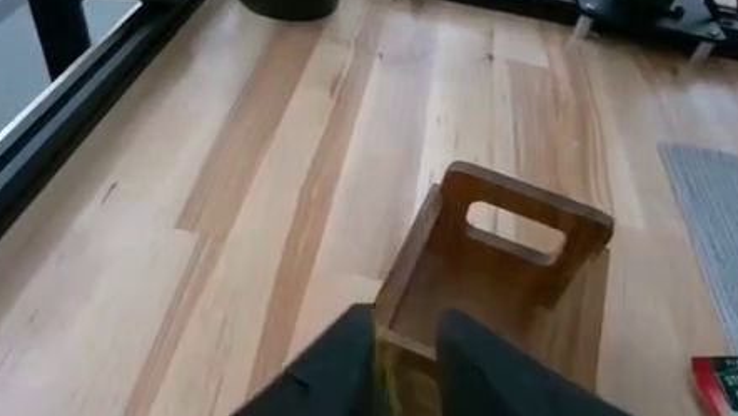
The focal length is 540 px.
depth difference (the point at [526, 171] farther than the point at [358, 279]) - 7.8 centimeters.
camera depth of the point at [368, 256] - 26.7 centimeters.
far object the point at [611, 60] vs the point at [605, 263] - The point at [611, 60].
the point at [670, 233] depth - 30.9 centimeters.
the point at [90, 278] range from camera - 23.4 centimeters.
